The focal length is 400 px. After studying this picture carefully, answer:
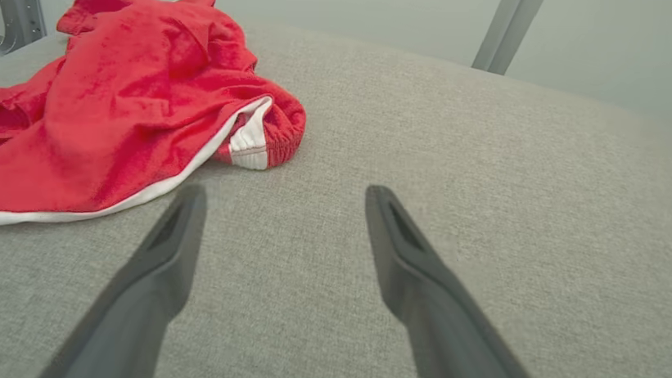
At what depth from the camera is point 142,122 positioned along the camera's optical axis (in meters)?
0.21

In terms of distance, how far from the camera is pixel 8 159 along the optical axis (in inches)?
7.62

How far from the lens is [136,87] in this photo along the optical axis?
0.24m

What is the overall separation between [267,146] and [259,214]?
43mm

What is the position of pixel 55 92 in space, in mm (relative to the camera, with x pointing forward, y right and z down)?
(214, -168, -58)

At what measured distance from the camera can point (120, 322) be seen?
62 millimetres

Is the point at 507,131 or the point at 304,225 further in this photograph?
the point at 507,131

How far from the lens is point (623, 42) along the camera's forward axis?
2.533 ft

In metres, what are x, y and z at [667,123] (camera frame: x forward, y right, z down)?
(0.486, 0.366, -0.073)

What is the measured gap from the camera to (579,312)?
23.3cm

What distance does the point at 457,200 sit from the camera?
0.27 meters

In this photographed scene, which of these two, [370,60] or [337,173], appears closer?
[337,173]

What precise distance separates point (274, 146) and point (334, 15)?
618 mm

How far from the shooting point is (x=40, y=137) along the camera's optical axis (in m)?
0.20

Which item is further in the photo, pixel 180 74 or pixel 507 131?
pixel 507 131

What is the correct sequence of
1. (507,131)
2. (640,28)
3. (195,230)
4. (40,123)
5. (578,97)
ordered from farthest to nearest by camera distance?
(640,28)
(578,97)
(507,131)
(40,123)
(195,230)

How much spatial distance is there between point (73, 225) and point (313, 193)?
0.453 ft

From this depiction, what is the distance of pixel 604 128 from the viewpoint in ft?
1.37

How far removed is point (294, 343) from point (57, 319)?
10.9 cm

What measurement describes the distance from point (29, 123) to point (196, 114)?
0.10 m

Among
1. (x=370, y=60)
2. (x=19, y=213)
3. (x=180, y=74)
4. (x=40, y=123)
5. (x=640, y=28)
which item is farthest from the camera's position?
(x=640, y=28)

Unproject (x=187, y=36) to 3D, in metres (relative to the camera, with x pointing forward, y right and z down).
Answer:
(0.281, -0.110, -0.115)

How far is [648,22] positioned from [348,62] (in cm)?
64.7
